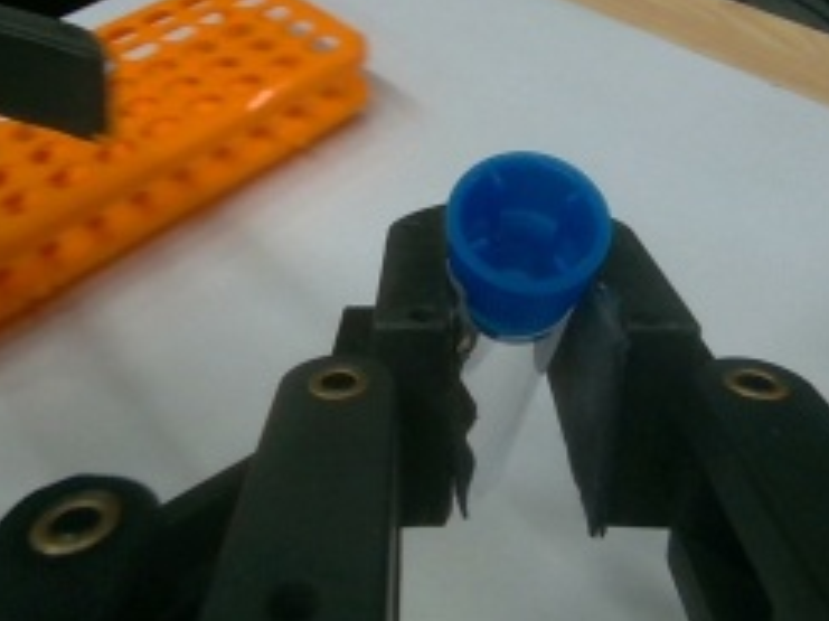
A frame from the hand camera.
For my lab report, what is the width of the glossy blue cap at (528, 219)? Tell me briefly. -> Side to side, the width of the glossy blue cap at (528, 219) is about 18 mm.
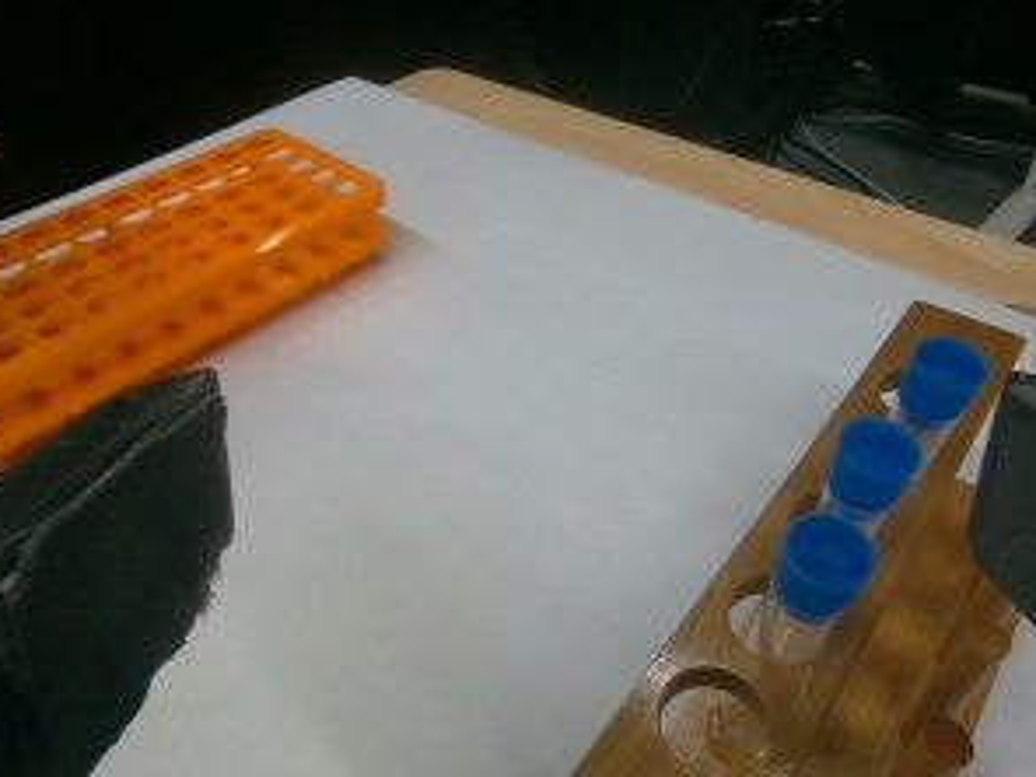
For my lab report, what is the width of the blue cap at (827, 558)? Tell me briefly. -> Side to side, the width of the blue cap at (827, 558) is about 15 mm.
